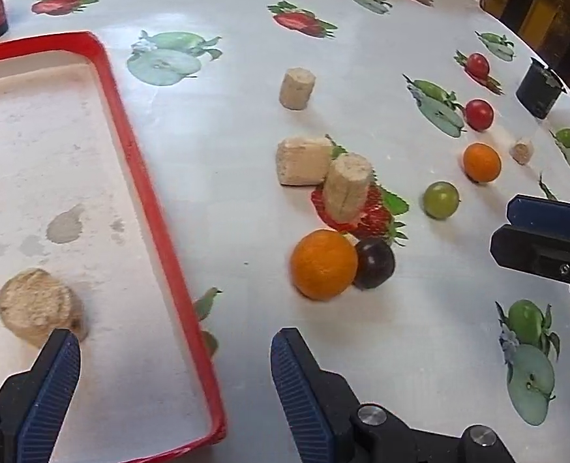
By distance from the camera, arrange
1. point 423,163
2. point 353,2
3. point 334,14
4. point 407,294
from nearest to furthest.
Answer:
point 407,294 → point 423,163 → point 334,14 → point 353,2

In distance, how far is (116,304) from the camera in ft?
0.586

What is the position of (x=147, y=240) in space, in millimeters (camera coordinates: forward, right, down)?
(203, -72, 5)

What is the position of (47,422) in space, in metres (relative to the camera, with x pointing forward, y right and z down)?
(0.073, -0.052, 0.045)

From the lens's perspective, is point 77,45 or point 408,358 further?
point 77,45

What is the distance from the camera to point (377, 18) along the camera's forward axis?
1.597 feet

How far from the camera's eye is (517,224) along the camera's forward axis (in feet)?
0.655

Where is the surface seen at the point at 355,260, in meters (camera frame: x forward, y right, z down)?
(0.206, 0.037, 0.015)

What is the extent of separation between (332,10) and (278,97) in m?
0.245

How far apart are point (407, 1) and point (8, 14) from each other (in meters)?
0.602

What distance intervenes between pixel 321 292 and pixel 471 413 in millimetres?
122

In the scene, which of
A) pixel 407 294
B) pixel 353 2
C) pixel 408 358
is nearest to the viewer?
pixel 408 358

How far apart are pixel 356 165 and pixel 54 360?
193 mm

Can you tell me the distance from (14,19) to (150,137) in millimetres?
252

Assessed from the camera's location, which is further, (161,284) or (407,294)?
(407,294)

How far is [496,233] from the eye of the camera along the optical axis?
6.32 inches

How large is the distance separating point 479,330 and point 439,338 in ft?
0.123

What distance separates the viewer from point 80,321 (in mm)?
158

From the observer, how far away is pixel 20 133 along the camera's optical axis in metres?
0.217

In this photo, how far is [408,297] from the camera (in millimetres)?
234

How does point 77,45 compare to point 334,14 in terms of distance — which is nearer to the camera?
point 77,45

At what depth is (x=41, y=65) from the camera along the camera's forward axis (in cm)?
25.6

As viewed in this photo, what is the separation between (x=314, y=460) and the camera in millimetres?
78
